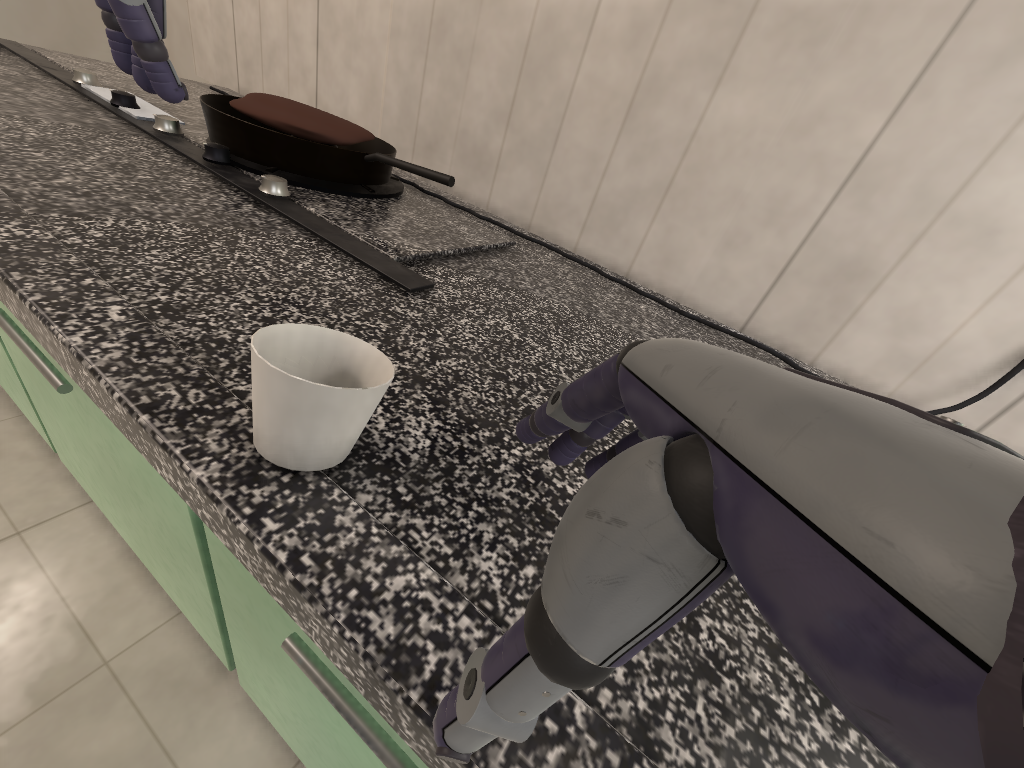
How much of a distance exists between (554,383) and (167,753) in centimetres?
105.7

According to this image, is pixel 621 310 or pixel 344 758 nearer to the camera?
pixel 344 758

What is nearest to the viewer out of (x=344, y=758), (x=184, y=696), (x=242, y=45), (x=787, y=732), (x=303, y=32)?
(x=787, y=732)

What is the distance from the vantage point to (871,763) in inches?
11.06

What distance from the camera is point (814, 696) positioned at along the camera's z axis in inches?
12.14

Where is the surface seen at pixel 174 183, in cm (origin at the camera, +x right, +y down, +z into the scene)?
(-63.3, -37.6, 74.3)

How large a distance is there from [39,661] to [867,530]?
1.41 metres

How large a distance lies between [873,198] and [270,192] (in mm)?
1271

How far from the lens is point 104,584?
3.150 ft

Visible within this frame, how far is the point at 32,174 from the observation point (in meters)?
0.61

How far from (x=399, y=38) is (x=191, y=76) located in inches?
62.47

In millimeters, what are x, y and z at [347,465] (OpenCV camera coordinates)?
(-146, 73, 352)

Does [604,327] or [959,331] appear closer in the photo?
[604,327]

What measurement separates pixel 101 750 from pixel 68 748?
55 mm

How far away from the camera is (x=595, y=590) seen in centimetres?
8.1

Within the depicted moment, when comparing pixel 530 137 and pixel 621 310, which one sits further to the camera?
pixel 530 137

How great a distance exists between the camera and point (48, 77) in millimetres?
1065

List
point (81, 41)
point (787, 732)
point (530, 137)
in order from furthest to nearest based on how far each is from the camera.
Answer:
point (81, 41) > point (530, 137) > point (787, 732)

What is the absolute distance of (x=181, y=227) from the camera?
24.16 inches

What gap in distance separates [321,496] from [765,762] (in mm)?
359

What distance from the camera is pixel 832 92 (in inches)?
33.26

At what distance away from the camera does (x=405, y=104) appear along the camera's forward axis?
1.39 m

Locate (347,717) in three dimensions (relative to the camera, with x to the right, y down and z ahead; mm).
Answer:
(-165, 334, 396)
